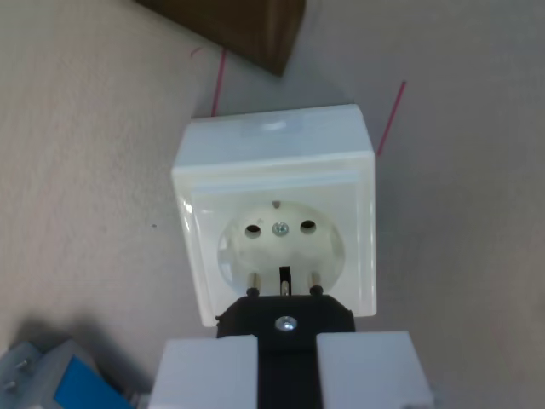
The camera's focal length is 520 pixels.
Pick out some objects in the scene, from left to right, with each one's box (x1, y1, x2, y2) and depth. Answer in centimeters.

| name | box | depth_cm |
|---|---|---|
| brown wooden block | [136, 0, 306, 76] | 17.1 |
| white power socket | [172, 105, 376, 326] | 15.1 |

